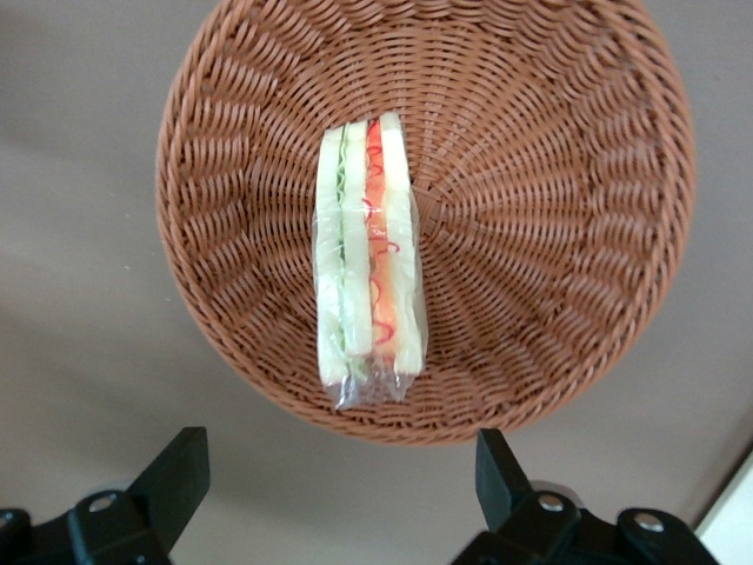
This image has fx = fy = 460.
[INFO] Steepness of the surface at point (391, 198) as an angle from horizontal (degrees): 40
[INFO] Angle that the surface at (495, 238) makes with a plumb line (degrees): 84
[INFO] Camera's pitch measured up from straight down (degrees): 18
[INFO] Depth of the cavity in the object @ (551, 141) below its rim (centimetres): 4.3
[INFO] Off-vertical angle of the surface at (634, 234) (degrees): 27
